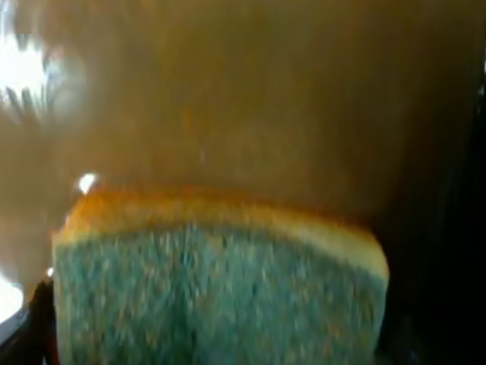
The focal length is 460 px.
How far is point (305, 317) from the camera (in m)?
0.082
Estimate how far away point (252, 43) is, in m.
0.088
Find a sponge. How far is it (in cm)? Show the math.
Pixel: (222, 309)
Edge pixels: (55, 298), (384, 298)
Size in pixels = 384 − 55 = 329 px
Actual size ≈ 5.9 cm
Distance = focal length × actual size ÷ size in pixels = 460 × 5.9 ÷ 329 = 8.2 cm
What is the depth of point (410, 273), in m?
0.099
